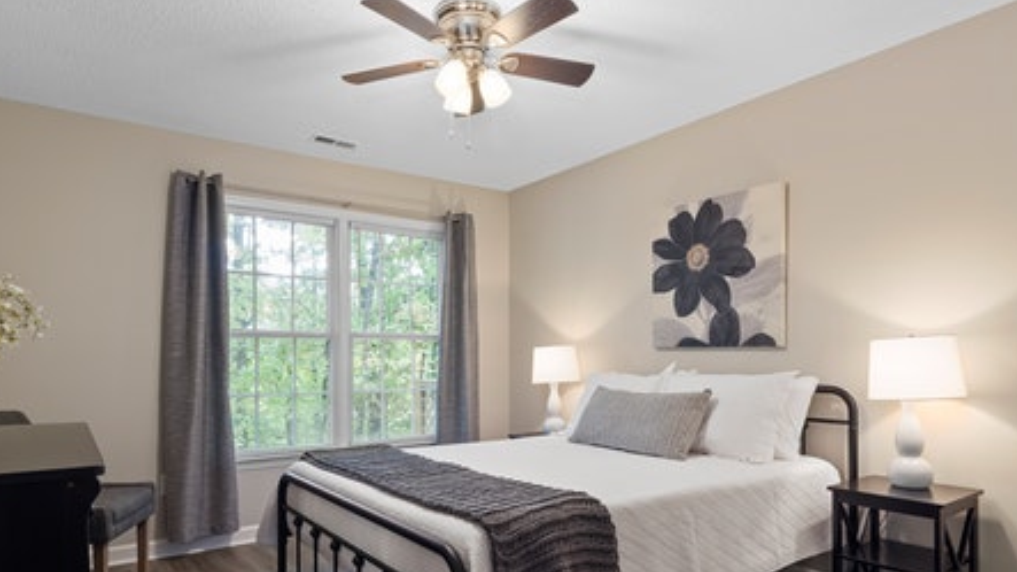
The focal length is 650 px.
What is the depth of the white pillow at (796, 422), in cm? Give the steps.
Opposite edges: (804, 375), (783, 460)
Real span ≈ 41.1 cm
Apparent span = √((804 − 783)² + (460 − 375)²) = 88 px
Depth = focal length × real span / apparent span = 650 × 41.1 / 88 = 303.6 cm
